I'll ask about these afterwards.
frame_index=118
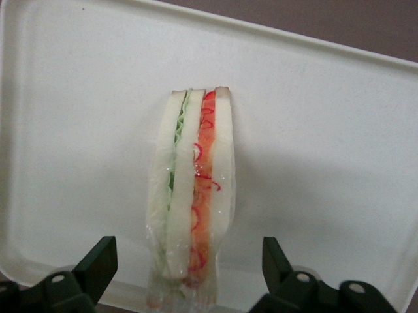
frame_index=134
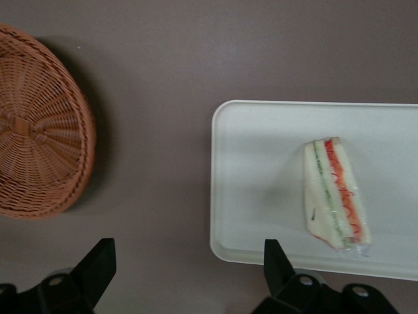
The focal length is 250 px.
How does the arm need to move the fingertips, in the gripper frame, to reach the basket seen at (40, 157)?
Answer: 27.2 cm left, 1.3 cm up, 26.5 cm forward
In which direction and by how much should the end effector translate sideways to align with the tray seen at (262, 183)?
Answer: 9.3 cm right
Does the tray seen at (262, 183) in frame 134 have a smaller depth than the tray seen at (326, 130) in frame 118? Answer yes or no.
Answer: No
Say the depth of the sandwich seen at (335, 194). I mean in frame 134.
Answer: 31.5 cm
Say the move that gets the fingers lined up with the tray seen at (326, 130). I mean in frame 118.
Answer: 10.7 cm right, 6.8 cm up
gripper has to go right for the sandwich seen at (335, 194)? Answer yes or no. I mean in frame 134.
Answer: Yes
